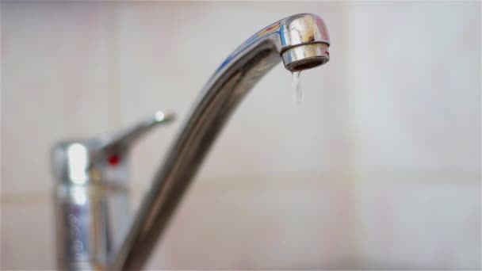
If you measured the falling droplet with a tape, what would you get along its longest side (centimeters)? Roughly 1.8 cm.
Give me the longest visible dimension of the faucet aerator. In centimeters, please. 2.4 cm, roughly.
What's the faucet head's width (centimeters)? Close to 2.5 cm.
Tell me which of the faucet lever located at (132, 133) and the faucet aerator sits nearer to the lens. The faucet aerator, by the look of it.
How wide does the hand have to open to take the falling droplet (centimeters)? 0.4 cm, roughly.
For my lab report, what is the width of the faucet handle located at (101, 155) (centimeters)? Around 4.5 cm, I'd say.
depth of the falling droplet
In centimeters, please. Its depth is about 38.0 cm.
